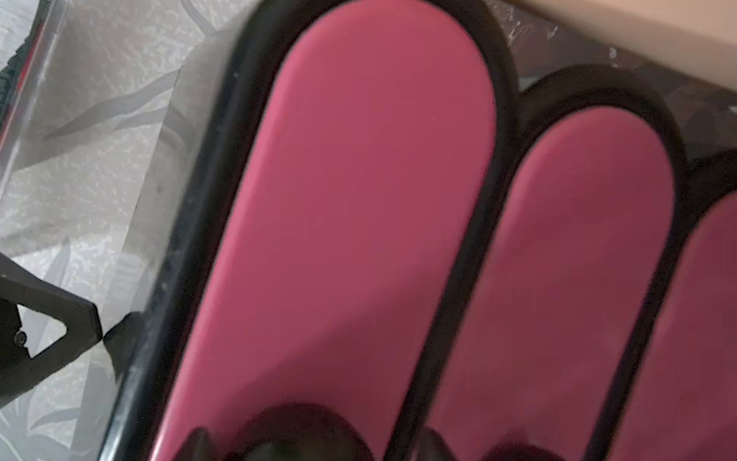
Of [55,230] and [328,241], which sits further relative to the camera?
[55,230]

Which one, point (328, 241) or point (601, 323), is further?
point (601, 323)

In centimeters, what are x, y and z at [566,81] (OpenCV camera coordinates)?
(4.5, -3.3, 11.8)

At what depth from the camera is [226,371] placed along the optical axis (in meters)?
0.096

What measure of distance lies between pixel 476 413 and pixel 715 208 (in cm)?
8.1

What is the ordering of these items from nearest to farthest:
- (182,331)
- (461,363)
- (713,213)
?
1. (182,331)
2. (461,363)
3. (713,213)

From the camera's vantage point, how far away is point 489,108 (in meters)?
0.106

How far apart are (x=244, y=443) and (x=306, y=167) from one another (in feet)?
0.159

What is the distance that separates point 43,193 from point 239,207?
0.633 m

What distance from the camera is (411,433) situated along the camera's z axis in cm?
11.6

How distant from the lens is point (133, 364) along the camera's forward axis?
0.094m

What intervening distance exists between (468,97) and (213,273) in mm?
61

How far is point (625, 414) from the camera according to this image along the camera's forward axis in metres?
0.143

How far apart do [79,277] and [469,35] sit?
676 mm

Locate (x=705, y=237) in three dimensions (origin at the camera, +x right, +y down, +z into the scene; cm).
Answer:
(8.6, 0.0, 14.0)

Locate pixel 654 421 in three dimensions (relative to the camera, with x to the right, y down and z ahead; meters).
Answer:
(0.074, 0.046, 0.147)

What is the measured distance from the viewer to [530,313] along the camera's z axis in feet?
0.406

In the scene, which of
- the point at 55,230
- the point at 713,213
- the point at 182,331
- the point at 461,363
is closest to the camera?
the point at 182,331

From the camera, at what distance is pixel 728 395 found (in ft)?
0.515

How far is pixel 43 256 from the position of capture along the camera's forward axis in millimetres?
604

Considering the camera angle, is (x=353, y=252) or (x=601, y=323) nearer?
(x=353, y=252)

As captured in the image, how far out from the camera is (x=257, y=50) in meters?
0.087
